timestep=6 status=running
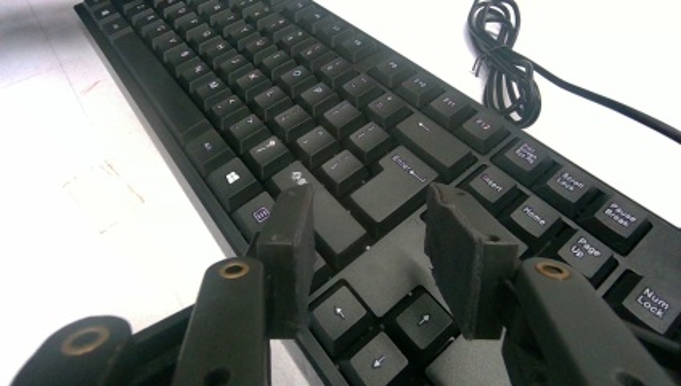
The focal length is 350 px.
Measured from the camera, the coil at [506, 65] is 19.0 centimeters away.
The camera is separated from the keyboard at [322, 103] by 16.8 centimeters.
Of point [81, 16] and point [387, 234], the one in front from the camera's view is point [387, 234].
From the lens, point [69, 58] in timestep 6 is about 24.0 centimeters away.
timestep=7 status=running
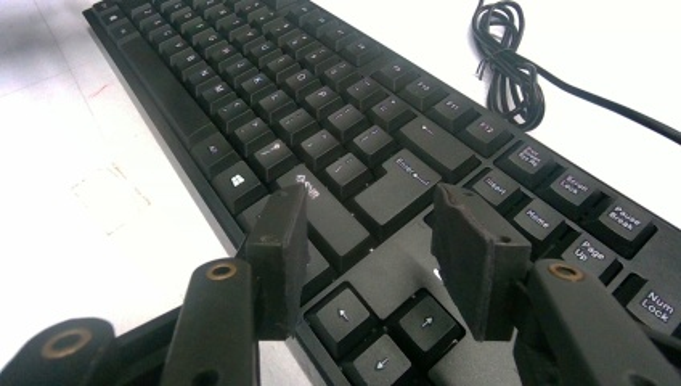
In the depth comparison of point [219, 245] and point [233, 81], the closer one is point [219, 245].
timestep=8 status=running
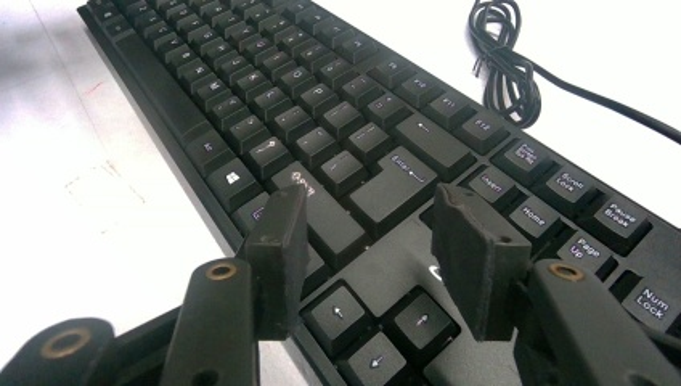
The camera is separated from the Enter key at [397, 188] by 13.7 centimeters.
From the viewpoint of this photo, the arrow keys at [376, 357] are 10.5 centimeters away.
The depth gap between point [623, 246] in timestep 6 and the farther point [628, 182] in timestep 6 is 4.2 centimeters.
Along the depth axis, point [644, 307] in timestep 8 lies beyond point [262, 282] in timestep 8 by 3.3 centimeters.
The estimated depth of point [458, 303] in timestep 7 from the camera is 8.4 centimeters.
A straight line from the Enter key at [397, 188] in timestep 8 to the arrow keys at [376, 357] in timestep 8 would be 6.2 centimeters long.
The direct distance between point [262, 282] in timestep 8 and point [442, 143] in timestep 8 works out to 10.3 centimeters.
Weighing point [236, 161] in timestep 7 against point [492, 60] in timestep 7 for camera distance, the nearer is point [236, 161] in timestep 7.
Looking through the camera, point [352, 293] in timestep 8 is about 12.0 centimeters away.
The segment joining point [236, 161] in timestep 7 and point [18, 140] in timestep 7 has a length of 14.9 centimeters.
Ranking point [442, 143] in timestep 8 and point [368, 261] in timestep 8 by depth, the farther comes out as point [442, 143] in timestep 8.
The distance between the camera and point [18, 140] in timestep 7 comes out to 20.2 centimeters.
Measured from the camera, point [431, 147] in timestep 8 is 14.7 centimeters away.
